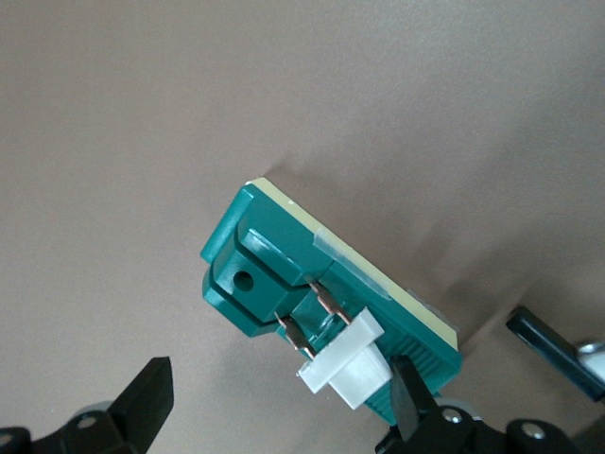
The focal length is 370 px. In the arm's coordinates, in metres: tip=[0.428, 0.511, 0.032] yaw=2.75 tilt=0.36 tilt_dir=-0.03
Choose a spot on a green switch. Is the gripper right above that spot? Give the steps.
Green switch: at (256, 250)
Spot straight below the gripper: (304, 327)
Offset right in the image ≈ -0.003 m
Offset up in the image ≈ 0.056 m
Image right, in the arm's axes = (cos(yaw), sin(yaw)) = (cos(2.75), sin(2.75)) = (-0.924, 0.382)
Image up, in the arm's axes = (-sin(yaw), cos(yaw)) = (-0.382, -0.924)
Move = offset right × image right + offset up × image up = -0.003 × (-0.924, 0.382) + 0.056 × (-0.382, -0.924) = (-0.019, -0.053) m
Target = tip + move = (0.428, 0.511) + (-0.019, -0.053) = (0.409, 0.458) m
Distance to move = √((-0.019)² + (-0.053)²) = 0.056 m
Lined up (within 0.02 m)? 0.056 ≥ 0.02, so no
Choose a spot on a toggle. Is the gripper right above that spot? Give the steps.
Toggle: at (345, 363)
Spot straight below the gripper: (304, 327)
Offset right in the image ≈ 0.032 m
Offset up in the image ≈ 0.014 m (as if seen from straight overhead; perspective puts the point's pixel below the landing spot)
Image right, in the arm's axes = (cos(yaw), sin(yaw)) = (cos(2.75), sin(2.75)) = (-0.924, 0.382)
Image up, in the arm's axes = (-sin(yaw), cos(yaw)) = (-0.382, -0.924)
Move = offset right × image right + offset up × image up = 0.032 × (-0.924, 0.382) + 0.014 × (-0.382, -0.924) = (-0.035, -0.001) m
Target = tip + move = (0.428, 0.511) + (-0.035, -0.001) = (0.393, 0.510) m
Distance to move = √((-0.035)² + (-0.001)²) = 0.035 m
Lined up (within 0.02 m)? 0.035 ≥ 0.02, so no
